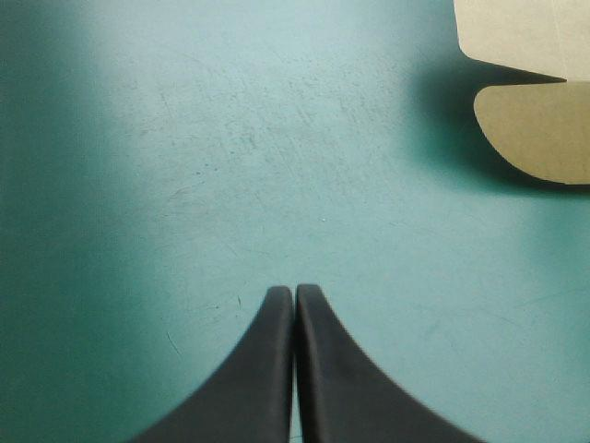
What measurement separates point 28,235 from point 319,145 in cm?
26.9

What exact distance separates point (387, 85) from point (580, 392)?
35.9 centimetres

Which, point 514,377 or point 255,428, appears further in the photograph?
point 514,377

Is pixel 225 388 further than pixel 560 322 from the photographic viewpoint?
No

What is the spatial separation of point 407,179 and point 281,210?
130 mm

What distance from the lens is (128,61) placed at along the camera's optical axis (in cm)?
52.9

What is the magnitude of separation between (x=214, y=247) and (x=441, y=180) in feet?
0.742

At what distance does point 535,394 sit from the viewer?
12.25 inches

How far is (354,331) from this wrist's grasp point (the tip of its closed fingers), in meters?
0.225

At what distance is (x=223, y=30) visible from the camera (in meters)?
0.590

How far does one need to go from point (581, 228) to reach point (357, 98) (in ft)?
0.838

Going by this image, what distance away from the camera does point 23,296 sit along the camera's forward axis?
329mm

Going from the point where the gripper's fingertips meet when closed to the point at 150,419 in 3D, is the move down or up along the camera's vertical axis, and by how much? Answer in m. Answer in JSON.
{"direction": "down", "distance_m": 0.104}

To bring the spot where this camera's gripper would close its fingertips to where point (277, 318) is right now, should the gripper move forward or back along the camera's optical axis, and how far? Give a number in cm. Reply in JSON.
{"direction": "back", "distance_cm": 2.4}

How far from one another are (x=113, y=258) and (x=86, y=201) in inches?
2.65

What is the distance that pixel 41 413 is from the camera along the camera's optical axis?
28.0 cm

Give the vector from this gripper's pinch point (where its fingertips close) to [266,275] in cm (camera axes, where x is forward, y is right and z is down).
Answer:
(23.6, -2.1, 2.9)

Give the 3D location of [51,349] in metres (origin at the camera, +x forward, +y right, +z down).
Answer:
(0.306, -0.159, 0.100)

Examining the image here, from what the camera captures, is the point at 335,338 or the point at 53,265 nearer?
the point at 335,338

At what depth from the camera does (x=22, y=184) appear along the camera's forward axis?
0.397m

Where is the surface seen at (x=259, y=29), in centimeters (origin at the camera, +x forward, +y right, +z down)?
(60.0, -4.2, -22.3)

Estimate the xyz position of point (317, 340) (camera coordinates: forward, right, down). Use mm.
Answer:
(88, 5, 27)

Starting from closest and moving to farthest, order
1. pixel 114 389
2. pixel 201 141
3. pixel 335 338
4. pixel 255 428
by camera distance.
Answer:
pixel 255 428, pixel 335 338, pixel 114 389, pixel 201 141

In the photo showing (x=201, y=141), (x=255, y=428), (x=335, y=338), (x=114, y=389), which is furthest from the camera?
(x=201, y=141)

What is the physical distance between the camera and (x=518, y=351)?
0.331m

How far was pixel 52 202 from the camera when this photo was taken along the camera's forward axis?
15.24 inches

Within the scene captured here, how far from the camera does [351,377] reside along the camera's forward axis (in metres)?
0.075
